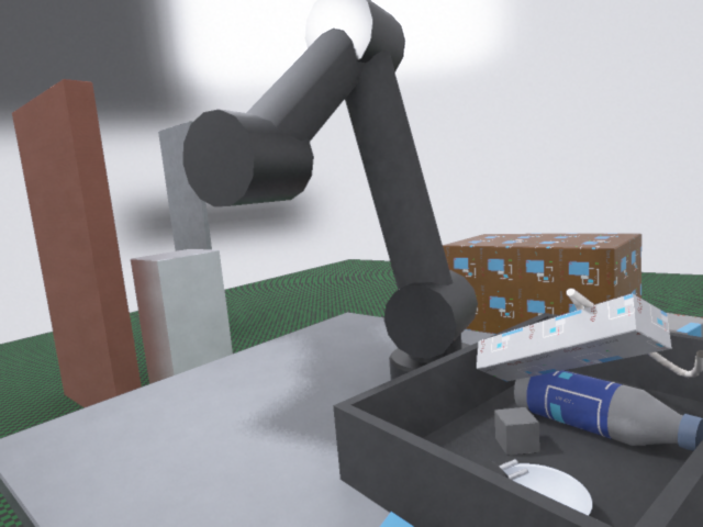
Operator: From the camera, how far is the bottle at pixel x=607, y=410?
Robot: Roughly 45.5 cm from the viewpoint.
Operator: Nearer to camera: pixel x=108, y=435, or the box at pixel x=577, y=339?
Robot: The box at pixel x=577, y=339 is closer.
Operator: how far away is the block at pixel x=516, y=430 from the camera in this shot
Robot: It's about 45.7 cm away.
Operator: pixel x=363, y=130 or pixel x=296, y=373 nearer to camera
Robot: Pixel x=363, y=130, I think.
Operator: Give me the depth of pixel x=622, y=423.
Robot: The depth is 44.5 cm.
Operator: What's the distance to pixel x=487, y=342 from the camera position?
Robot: The camera is 53.1 cm from pixel x=487, y=342.
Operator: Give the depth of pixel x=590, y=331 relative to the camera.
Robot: About 41.7 cm from the camera.
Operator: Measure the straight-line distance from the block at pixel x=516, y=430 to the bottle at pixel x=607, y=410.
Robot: It comes to 8.9 cm.
